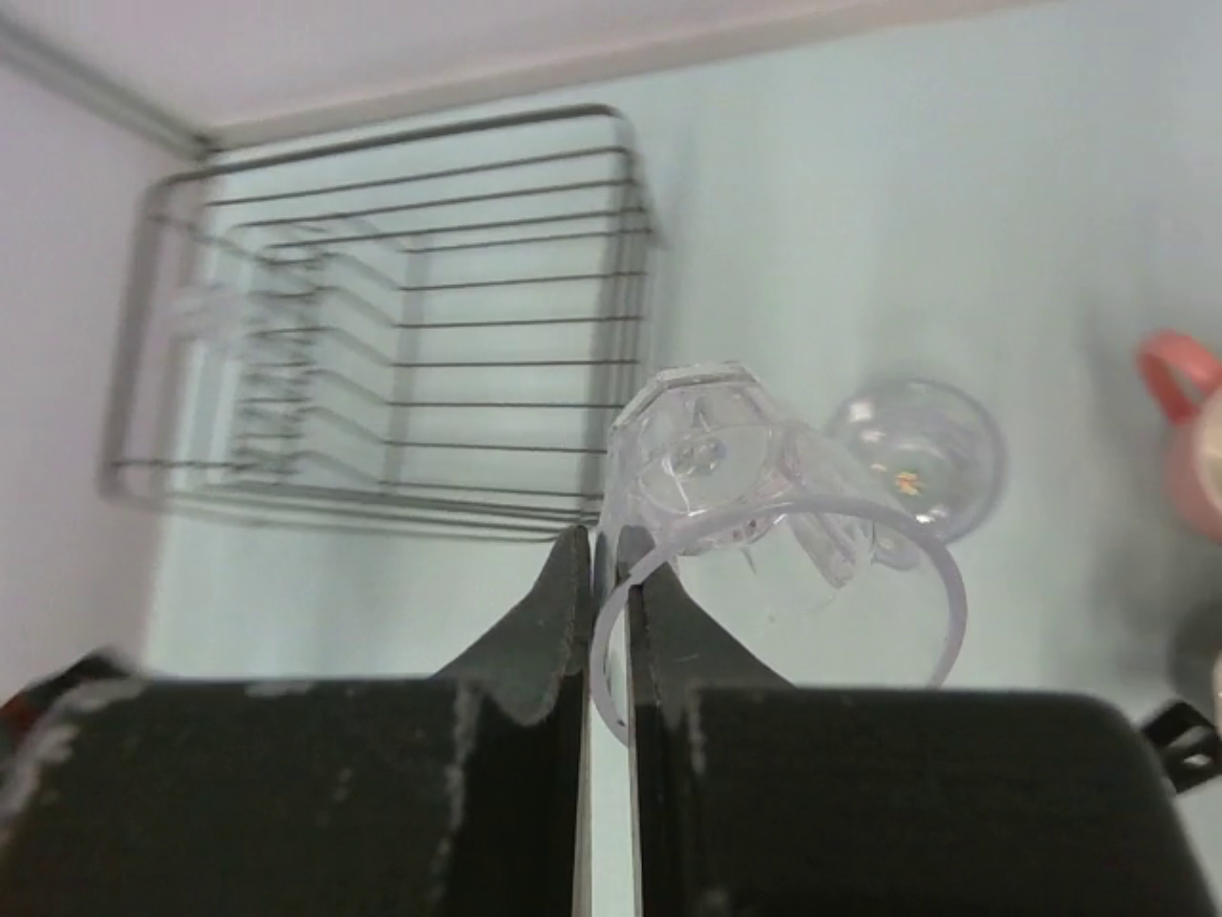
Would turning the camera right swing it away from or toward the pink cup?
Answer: toward
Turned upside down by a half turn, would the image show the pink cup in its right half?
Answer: no
